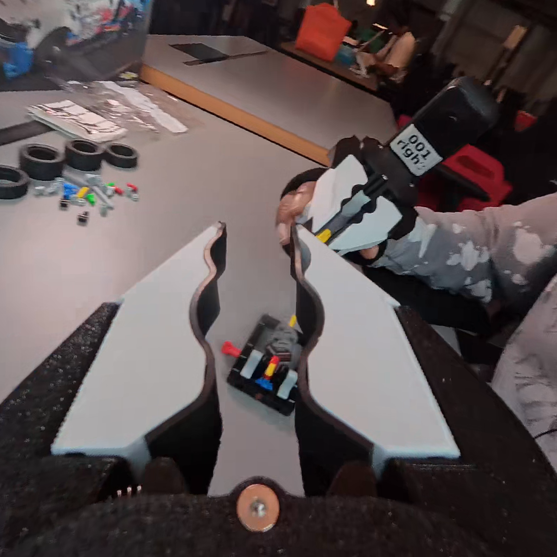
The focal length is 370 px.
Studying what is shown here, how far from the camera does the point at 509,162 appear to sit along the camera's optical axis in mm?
1233

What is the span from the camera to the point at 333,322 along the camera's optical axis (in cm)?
9.1

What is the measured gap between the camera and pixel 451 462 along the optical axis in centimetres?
6.4

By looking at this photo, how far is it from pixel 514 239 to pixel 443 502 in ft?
1.530

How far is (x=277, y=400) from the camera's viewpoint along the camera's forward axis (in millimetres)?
282

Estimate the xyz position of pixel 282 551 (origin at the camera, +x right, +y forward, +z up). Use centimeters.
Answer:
(0.0, 4.9, -3.5)

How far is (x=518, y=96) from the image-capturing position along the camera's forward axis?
167.31 inches

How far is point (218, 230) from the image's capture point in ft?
0.413

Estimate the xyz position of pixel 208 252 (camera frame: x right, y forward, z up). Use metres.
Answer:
(-0.022, 0.115, 0.009)

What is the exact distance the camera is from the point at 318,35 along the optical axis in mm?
2559

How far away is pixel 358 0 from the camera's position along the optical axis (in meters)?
4.313

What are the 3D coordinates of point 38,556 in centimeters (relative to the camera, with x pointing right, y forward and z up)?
(-3.0, 4.7, -3.5)

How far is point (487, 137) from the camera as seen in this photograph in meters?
4.232
